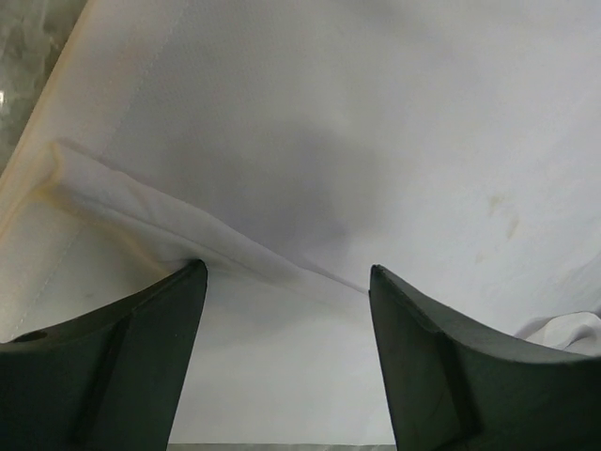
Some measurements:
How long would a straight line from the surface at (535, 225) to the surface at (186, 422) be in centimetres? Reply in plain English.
About 25.0 cm apart.

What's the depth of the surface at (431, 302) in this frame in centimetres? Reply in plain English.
10.2 cm, roughly.

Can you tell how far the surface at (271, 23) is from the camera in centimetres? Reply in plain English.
11.3 cm or so.

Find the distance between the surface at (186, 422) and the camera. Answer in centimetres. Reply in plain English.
Roughly 20.5 cm from the viewpoint.

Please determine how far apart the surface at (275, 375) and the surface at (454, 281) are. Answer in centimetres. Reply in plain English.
I get 12.9 cm.

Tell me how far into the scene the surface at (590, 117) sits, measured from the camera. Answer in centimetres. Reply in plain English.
Estimated at 20.4 cm.

